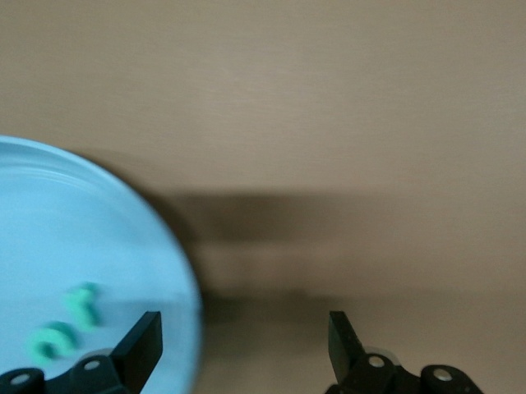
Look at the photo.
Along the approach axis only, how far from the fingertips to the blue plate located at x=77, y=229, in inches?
About 0.7 inches.
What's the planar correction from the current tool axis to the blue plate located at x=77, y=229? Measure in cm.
9.6 centimeters to the left, 4.4 centimeters up.
